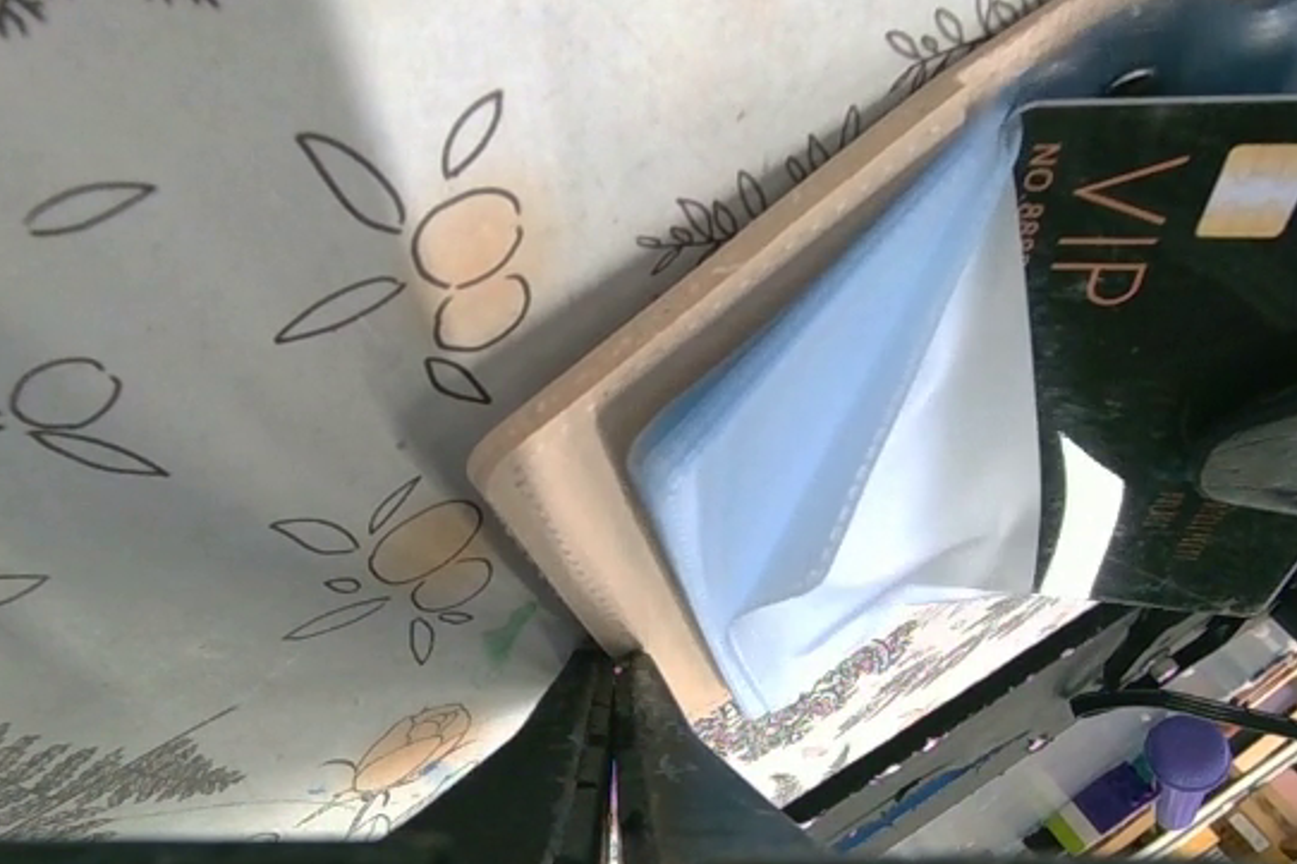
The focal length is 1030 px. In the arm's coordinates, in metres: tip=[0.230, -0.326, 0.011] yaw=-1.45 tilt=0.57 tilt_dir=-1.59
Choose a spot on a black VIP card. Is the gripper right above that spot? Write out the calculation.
Black VIP card: at (1247, 228)
Going straight down, the gripper lands at: (601, 658)
Gap right in the picture ≈ 0.068 m
Gap up in the picture ≈ 0.063 m
Picture right, in the arm's axes = (cos(yaw), sin(yaw)) = (cos(-1.45), sin(-1.45)) = (0.121, -0.993)
Picture up, in the arm's axes = (-sin(yaw), cos(yaw)) = (0.993, 0.121)
Move = gap right × picture right + gap up × picture up = 0.068 × (0.121, -0.993) + 0.063 × (0.993, 0.121) = (0.071, -0.060) m
New position = tip + move = (0.230, -0.326) + (0.071, -0.060) = (0.301, -0.386) m
Length of the move = √(0.071² + (-0.060)²) = 0.093 m
Lined up (within 0.02 m)? 0.093 ≥ 0.02, so no
